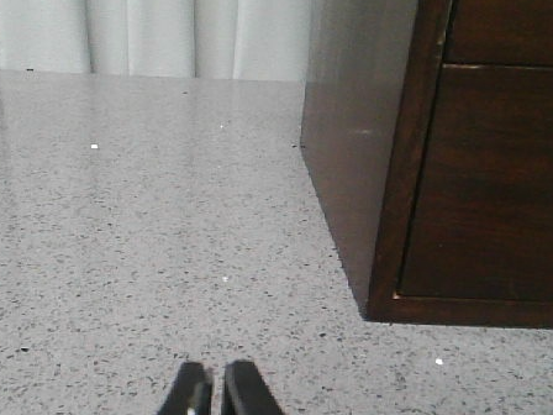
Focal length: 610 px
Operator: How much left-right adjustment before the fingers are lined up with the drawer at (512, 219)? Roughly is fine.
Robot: right: 12 cm
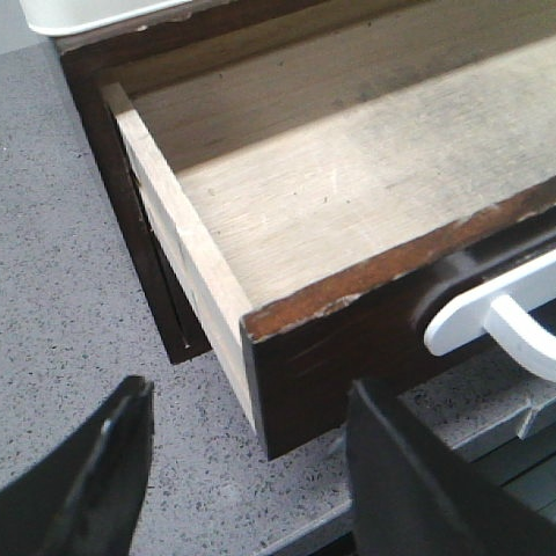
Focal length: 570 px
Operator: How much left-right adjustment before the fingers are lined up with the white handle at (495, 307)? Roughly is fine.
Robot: right: 7 cm
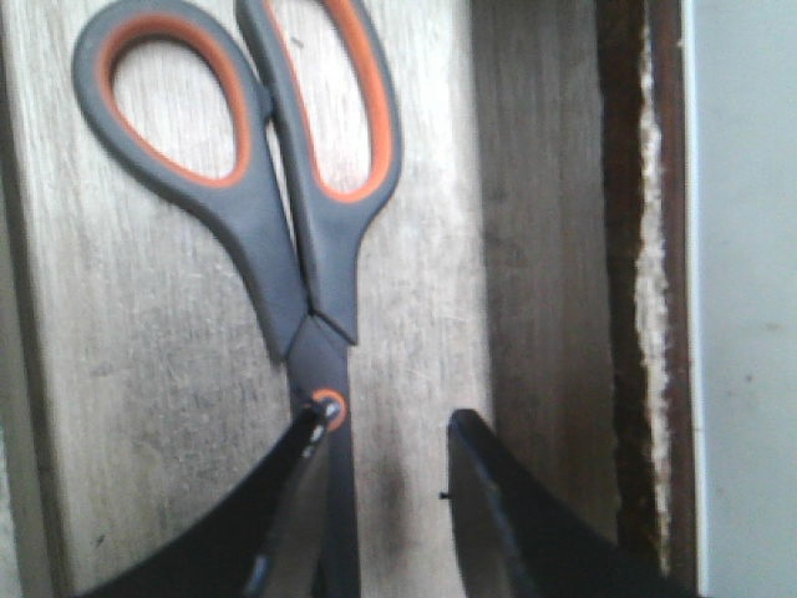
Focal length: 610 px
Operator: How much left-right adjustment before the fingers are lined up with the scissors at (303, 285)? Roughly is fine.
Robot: left: 3 cm
